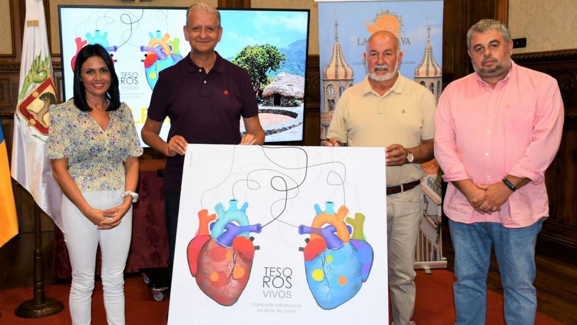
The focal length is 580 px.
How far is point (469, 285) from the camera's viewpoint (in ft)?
8.67

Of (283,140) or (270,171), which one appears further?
(283,140)

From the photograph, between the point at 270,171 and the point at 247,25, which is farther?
the point at 247,25

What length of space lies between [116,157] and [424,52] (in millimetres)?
2430

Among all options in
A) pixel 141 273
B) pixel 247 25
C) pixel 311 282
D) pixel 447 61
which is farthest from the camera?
pixel 447 61

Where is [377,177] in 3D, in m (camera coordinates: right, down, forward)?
(0.35, 0.06, 2.27)

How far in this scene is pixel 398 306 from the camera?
9.35ft

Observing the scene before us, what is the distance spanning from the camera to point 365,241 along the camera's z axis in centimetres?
218

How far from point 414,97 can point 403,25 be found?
5.14 feet

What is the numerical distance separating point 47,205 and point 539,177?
2.70 m

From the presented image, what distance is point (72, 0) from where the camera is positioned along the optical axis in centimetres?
508

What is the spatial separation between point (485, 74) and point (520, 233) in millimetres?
688

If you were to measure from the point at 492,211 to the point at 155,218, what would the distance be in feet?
8.58

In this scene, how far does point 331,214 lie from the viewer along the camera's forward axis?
223cm

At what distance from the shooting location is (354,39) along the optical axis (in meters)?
4.10

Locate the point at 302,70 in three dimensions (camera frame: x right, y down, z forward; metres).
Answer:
(0.12, -0.81, 5.08)

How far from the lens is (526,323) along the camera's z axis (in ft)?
8.19

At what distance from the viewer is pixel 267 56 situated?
4.99 meters

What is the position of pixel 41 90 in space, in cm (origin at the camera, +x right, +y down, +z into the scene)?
(-149, -43, 343)

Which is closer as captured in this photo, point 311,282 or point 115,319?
point 311,282

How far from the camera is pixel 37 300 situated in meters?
3.51

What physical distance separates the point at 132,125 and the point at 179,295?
0.95 metres

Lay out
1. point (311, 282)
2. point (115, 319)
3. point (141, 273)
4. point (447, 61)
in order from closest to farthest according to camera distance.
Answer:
1. point (311, 282)
2. point (115, 319)
3. point (141, 273)
4. point (447, 61)
